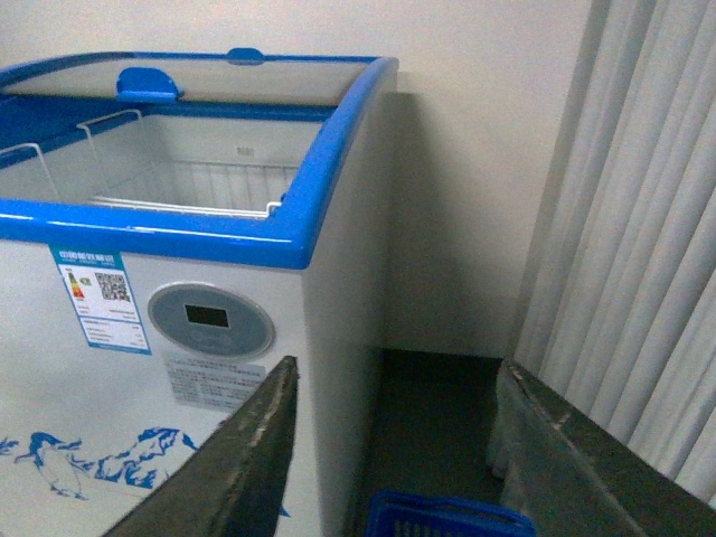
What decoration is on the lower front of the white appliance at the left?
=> It has blue line artwork that looks like a sketchy drawing.
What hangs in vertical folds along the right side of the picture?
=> A pale curtain
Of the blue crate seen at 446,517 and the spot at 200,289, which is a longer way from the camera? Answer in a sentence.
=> The blue crate seen at 446,517 sits farther back.
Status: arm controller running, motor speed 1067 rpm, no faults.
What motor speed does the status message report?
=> The reported motor speed is 1067 rpm.
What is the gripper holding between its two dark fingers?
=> Nothing
